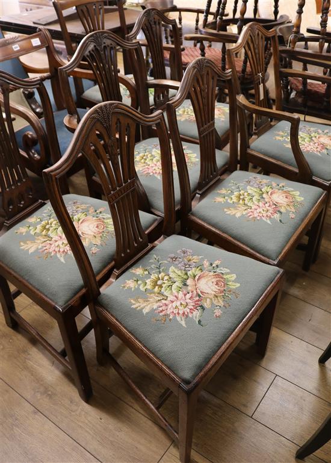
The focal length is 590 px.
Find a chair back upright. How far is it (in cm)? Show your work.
Pixel: (115, 180)
Edges: (95, 296), (117, 103)
Size in the image = sqrt((117 - 95)**2 + (296 - 103)**2) = 194 px
True size ~ 49.8 cm
Depth = focal length * true size / size in the image = 590 * 49.8 / 194 = 151.5 cm
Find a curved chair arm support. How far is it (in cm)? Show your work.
Pixel: (293, 133)
Edges: (242, 94), (312, 179)
Size in the image = sqrt((312 - 242)**2 + (179 - 94)**2) = 110 px
True size ~ 36.3 cm
Depth = focal length * true size / size in the image = 590 * 36.3 / 110 = 194.7 cm
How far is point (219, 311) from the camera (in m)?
1.51
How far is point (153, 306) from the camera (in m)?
1.53
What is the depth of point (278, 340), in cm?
188.4
